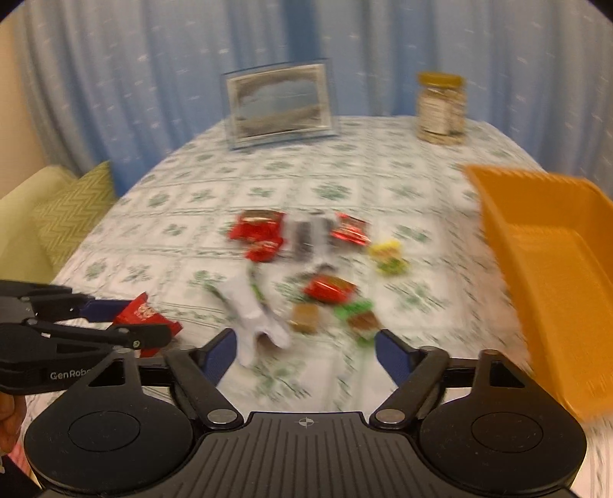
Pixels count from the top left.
In this photo, of the surface at (476, 63) and the surface at (204, 91), the more distant one is the surface at (204, 91).
The range from the camera to the surface at (342, 266) is 11in.
By my estimate, the surface at (425, 197) is 13in from the camera.
Seen from the camera, the surface at (329, 101) lies at a depth of 20in.
As the crow flies, the surface at (425, 197) to the surface at (87, 206) is 40in.
The distance from the camera to the surface at (87, 206) is 31in.
The distance separating the surface at (329, 101) and the surface at (476, 63) is roughly 18in.
